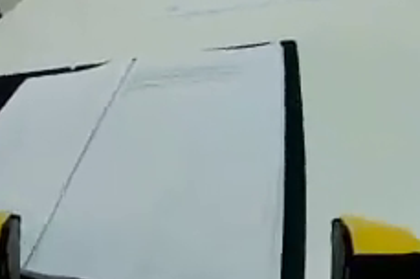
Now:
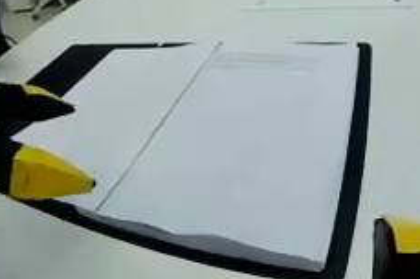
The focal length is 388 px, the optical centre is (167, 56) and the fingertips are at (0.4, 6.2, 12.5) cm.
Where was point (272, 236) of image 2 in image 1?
out of view
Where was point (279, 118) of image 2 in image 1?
[205, 138]
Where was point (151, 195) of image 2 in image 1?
[79, 244]
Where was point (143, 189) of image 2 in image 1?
[70, 239]
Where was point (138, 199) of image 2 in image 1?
[65, 250]
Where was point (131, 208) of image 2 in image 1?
[58, 261]
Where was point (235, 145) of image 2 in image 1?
[162, 176]
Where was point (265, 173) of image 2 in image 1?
[197, 204]
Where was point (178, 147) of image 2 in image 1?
[101, 185]
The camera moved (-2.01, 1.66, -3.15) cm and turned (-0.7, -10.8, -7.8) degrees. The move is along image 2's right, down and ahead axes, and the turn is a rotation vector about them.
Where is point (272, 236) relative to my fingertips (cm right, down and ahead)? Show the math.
In image 1: out of view, so can't triangulate
Estimated depth: about 24.0 cm
Right of the camera: about 7.2 cm
Down from the camera: about 12.4 cm
Offset = (right, down, depth) - fingertips = (7.2, 12.4, 24.0) - (0.4, 6.2, 12.5) = (6.8, 6.2, 11.5) cm
Between the fingers? no
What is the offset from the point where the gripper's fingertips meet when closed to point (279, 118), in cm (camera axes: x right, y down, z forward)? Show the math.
In image 1: (205, 138)
Lens distortion: small
Without the rotation = (205, 138) rotated by (0.7, 10.8, 7.8) degrees = (269, 145)
Shift in y = 145 - 118 = 27 px
Pixels from centre = 145 - 56 = 89 px
Depth = (focal length * move down - pixels from centre * move ahead) / shift = (388 * 1.66 - 89 * (-3.15)) / 27 = (644.08 - (-280.35)) / 27 = 924.43 / 27 = 34.2 cm
Right of the camera: about 10.3 cm
Down from the camera: about 5.6 cm
Offset = (right, down, depth) - fingertips = (10.3, 5.6, 34.2) - (0.4, 6.2, 12.5) = (9.9, -0.6, 21.7) cm
Between the fingers? no
